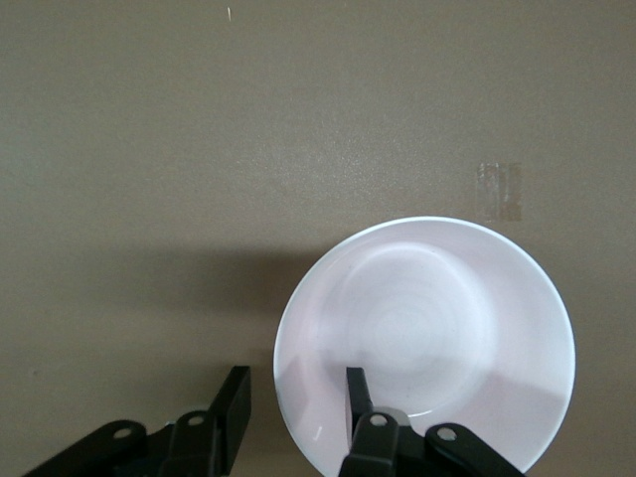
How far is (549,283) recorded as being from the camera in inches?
5.93

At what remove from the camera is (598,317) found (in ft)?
0.637

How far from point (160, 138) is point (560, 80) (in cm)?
20.0

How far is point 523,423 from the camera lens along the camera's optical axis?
0.537 feet

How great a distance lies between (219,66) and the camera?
7.39 inches

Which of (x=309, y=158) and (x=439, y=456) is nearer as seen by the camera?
(x=439, y=456)

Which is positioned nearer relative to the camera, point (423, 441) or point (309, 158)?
point (423, 441)

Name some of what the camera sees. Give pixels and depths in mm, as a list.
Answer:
- pink bowl (427, 338): 194 mm

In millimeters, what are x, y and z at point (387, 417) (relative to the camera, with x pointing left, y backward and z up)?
(-20, -116, -53)

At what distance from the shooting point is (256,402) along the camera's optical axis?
197mm

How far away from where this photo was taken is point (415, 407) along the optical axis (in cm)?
19.6

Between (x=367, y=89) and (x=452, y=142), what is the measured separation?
0.162 ft

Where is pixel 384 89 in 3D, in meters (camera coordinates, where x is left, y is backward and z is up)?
(-0.031, -0.188, 0.075)

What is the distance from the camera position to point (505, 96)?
188mm

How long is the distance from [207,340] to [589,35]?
242mm

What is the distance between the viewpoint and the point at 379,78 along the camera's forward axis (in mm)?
188

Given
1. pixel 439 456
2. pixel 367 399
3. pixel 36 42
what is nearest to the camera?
pixel 439 456
